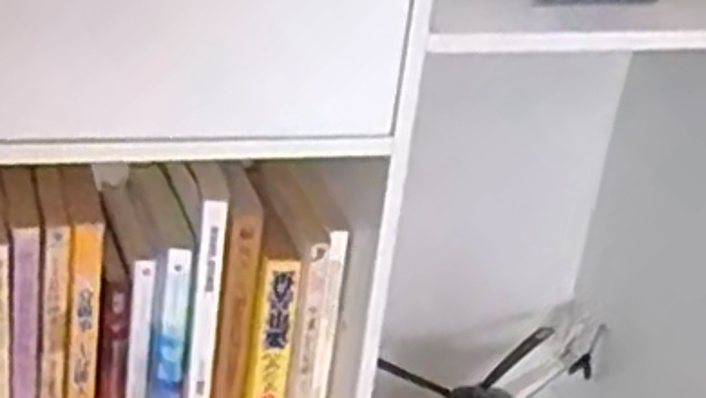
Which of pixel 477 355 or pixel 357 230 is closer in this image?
pixel 357 230

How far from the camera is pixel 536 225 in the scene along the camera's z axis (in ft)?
3.11

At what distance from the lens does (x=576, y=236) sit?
0.96 metres

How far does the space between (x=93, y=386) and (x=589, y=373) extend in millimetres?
477

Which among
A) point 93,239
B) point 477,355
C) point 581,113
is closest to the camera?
point 93,239

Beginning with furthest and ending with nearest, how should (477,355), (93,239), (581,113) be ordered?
(477,355), (581,113), (93,239)

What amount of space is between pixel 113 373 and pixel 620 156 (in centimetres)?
48.6

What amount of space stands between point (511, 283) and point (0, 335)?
19.57 inches

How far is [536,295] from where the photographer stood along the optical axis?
987 millimetres

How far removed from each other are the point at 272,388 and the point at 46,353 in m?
0.17

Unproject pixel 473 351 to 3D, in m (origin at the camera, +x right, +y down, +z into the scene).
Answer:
(0.116, 0.150, 1.002)

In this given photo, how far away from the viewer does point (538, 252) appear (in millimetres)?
964

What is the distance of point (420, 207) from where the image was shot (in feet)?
2.91

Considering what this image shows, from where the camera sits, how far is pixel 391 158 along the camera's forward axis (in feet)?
2.05

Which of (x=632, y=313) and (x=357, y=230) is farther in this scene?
(x=632, y=313)

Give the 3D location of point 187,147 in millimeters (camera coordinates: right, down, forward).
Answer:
(-97, -30, 583)

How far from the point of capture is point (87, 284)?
66.2 cm

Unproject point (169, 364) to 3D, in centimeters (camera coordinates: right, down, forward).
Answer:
(-13.2, 11.9, 71.6)

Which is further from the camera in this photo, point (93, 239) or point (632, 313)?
point (632, 313)

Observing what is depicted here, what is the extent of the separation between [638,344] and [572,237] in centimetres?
11.4

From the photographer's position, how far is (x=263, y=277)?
698 millimetres

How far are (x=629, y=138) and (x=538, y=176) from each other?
0.278 ft

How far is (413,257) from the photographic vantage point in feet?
3.01
